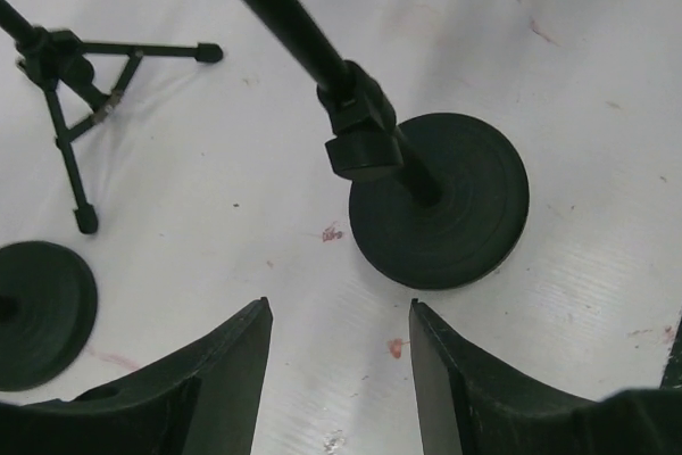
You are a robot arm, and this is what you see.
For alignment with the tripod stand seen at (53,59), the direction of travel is left.
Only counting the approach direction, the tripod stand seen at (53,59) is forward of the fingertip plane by 8.2 in.
